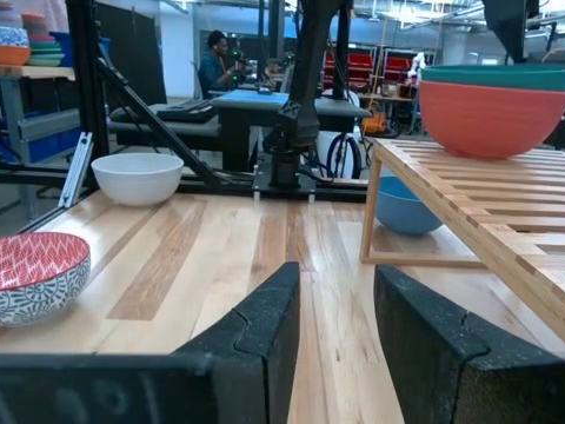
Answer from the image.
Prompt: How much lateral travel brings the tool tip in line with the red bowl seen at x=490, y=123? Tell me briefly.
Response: Estimate: 16.3 cm to the right.

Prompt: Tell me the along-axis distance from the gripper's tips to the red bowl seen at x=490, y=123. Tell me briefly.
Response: Approximately 26.7 cm.

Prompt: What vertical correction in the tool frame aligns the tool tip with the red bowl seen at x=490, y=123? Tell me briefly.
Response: A correction of 1.1 cm up.

